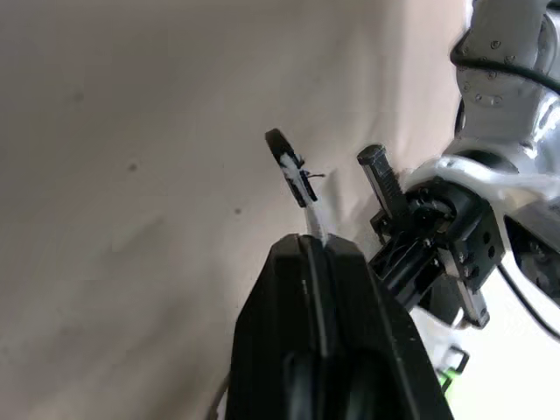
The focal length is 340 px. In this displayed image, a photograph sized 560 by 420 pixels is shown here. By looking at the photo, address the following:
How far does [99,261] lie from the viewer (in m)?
0.094

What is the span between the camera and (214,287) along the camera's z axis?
0.447 ft

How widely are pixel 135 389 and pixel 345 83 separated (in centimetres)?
19.4

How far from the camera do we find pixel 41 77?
76mm

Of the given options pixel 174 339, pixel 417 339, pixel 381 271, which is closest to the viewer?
pixel 417 339

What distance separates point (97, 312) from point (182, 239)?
34 mm

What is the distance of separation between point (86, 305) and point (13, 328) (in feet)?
0.054

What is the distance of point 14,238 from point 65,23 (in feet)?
0.167

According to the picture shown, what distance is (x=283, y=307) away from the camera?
0.062 metres

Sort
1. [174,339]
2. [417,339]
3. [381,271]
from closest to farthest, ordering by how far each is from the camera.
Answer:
1. [417,339]
2. [174,339]
3. [381,271]

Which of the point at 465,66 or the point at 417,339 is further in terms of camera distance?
the point at 465,66

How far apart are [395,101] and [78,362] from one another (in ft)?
0.931

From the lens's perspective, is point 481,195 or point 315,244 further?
point 481,195

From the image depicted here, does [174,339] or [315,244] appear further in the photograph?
[174,339]

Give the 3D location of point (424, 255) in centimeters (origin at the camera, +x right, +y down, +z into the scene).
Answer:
(6.9, 2.1, 16.4)

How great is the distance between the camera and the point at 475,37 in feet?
0.633

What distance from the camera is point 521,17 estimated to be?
17.6cm

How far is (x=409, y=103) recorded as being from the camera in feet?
1.058

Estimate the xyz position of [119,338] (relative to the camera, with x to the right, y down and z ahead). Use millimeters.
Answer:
(-49, 38, 103)

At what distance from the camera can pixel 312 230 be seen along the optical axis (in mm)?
90

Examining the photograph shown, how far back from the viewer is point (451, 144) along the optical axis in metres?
0.219

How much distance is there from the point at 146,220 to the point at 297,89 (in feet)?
0.338

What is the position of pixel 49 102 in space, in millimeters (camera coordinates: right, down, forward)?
(-54, -25, 78)
